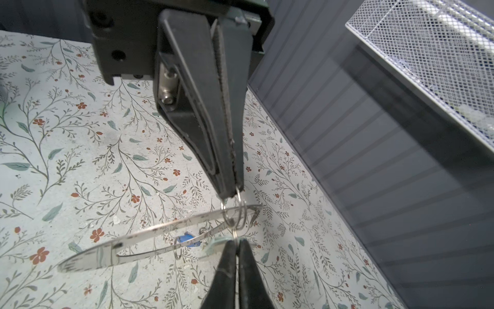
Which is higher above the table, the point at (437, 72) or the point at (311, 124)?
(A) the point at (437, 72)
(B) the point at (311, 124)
(A)
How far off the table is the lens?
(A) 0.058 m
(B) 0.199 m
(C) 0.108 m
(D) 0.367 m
(D)
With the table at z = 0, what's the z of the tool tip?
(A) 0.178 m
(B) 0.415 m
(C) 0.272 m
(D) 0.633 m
(C)
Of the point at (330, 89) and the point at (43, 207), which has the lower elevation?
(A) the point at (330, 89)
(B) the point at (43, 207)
(B)
